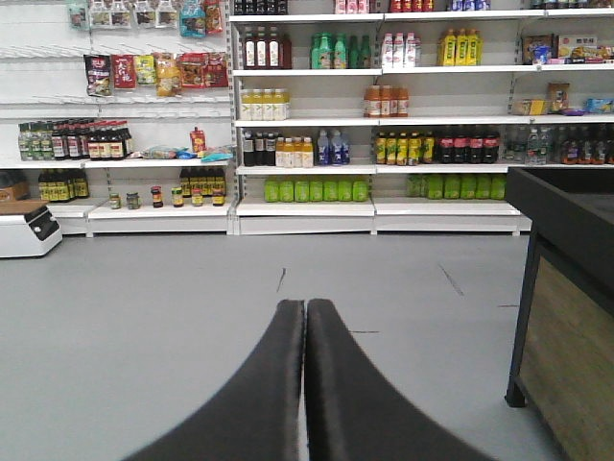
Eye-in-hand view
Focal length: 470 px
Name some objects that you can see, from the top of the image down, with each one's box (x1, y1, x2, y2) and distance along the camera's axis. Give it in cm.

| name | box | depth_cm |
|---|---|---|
| white shelf | [229, 13, 384, 24] | 273.4 |
| yellow bottle | [455, 29, 468, 65] | 279.6 |
| yellow bottle | [442, 29, 457, 66] | 278.9 |
| yellow bottle | [466, 29, 479, 65] | 278.0 |
| green bottle | [310, 33, 321, 69] | 282.5 |
| green bottle | [348, 36, 360, 69] | 297.1 |
| red snack bag | [204, 53, 228, 87] | 308.4 |
| red snack bag | [177, 53, 207, 88] | 307.9 |
| red snack bag | [111, 55, 137, 89] | 310.3 |
| white shelf | [235, 117, 379, 128] | 294.1 |
| white shelf | [84, 158, 228, 169] | 296.7 |
| white shelf | [236, 164, 376, 176] | 297.5 |
| small glass jar | [151, 185, 163, 208] | 305.9 |
| small glass jar | [172, 187, 183, 207] | 307.5 |
| small glass jar | [191, 188, 203, 206] | 310.8 |
| small glass jar | [127, 192, 141, 209] | 305.2 |
| small glass jar | [109, 193, 122, 209] | 310.5 |
| white shelf | [236, 197, 374, 217] | 312.5 |
| white shelf | [373, 197, 521, 216] | 308.1 |

